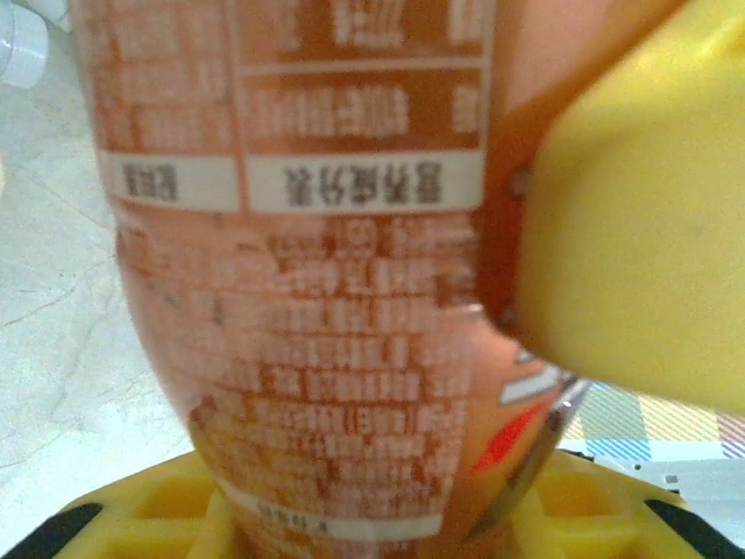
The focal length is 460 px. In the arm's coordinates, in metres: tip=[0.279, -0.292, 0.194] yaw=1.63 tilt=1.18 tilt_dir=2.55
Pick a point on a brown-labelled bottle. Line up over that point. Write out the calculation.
Brown-labelled bottle: at (314, 291)
Where the gripper would land: (14, 457)
Offset right in the picture ≈ -0.048 m, after correcting for the viewing angle (in raw pixels, the point is right of the landing spot)
Offset up in the picture ≈ 0.016 m
Picture right, in the arm's axes = (cos(yaw), sin(yaw)) = (cos(1.63), sin(1.63)) = (-0.059, 0.998)
Picture up, in the arm's axes = (-sin(yaw), cos(yaw)) = (-0.998, -0.059)
Move = offset right × picture right + offset up × picture up = -0.048 × (-0.059, 0.998) + 0.016 × (-0.998, -0.059) = (-0.013, -0.049) m
Target = tip + move = (0.279, -0.292) + (-0.013, -0.049) = (0.266, -0.341) m
Distance to move = √((-0.013)² + (-0.049)²) = 0.051 m
Already lined up (within 0.02 m)? 0.051 ≥ 0.02, so no
